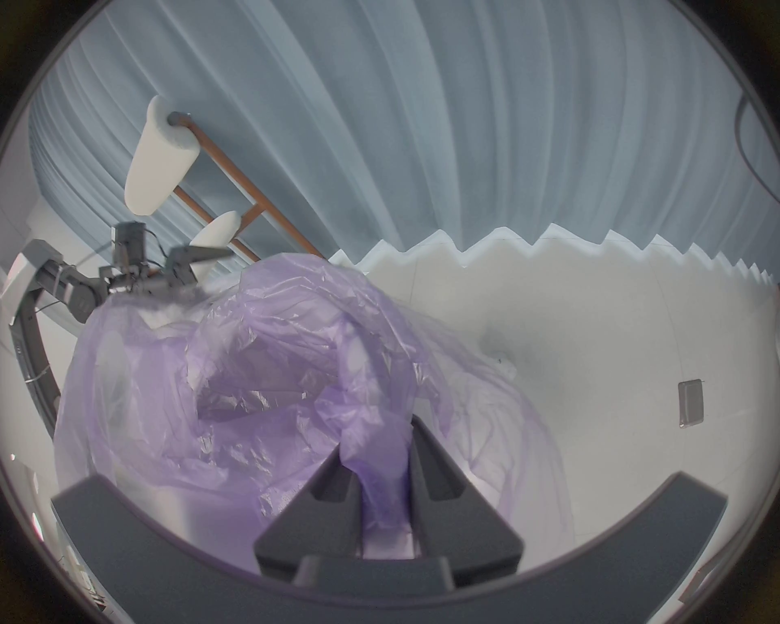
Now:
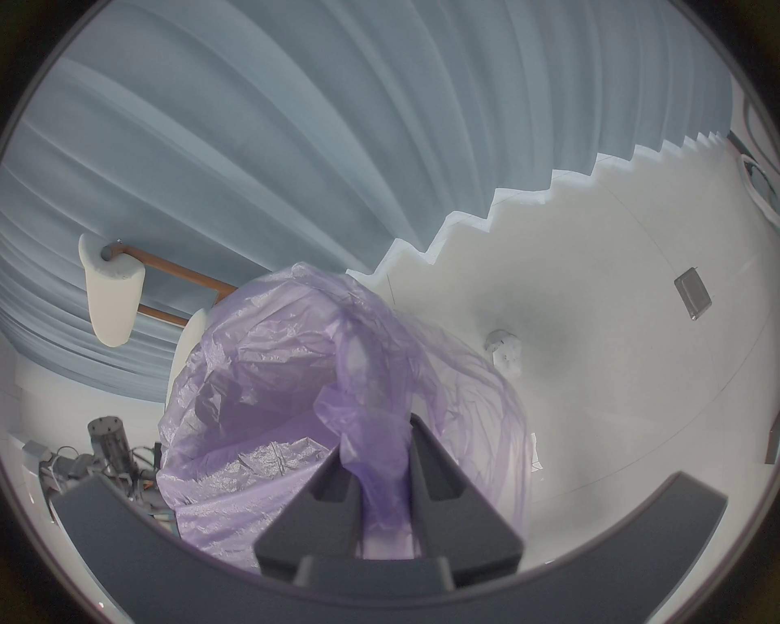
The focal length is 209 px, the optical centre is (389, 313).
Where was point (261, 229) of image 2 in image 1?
[320, 164]
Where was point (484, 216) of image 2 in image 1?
[531, 242]
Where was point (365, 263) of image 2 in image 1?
[402, 238]
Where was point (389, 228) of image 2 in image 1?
[438, 216]
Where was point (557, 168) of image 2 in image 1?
[615, 230]
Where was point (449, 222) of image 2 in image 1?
[496, 234]
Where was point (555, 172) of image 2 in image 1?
[611, 232]
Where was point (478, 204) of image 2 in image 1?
[531, 229]
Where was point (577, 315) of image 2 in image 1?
[579, 370]
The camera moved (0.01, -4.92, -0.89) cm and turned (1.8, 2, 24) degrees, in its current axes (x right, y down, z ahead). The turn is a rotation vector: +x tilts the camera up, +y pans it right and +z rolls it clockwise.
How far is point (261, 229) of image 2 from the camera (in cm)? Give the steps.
In image 1: (320, 164)
Lens distortion: too large to triangulate
Estimated depth ≈ 50.3 cm
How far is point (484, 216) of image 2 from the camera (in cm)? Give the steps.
In image 1: (531, 242)
Lens distortion: too large to triangulate
Estimated depth ≈ 57.5 cm
